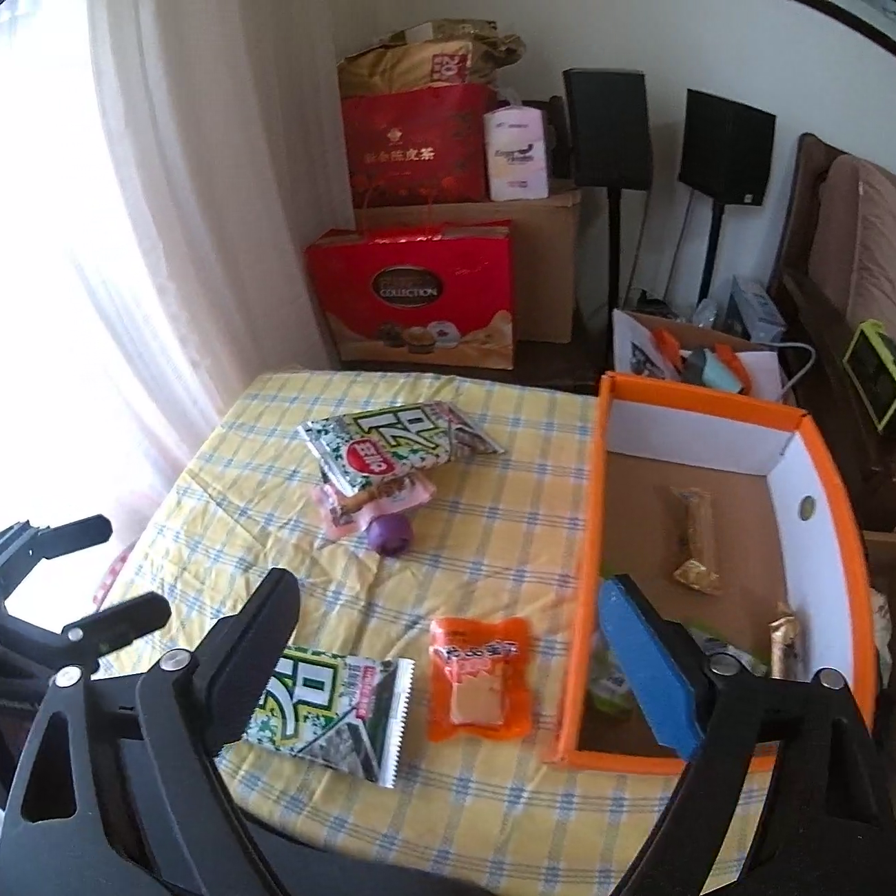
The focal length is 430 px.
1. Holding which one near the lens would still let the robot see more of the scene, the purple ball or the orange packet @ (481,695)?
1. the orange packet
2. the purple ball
2
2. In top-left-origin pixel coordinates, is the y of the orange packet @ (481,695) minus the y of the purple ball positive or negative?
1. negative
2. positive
2
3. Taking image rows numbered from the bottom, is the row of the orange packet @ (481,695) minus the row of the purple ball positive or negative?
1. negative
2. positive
1
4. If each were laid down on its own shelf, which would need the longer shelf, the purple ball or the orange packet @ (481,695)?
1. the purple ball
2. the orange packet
2
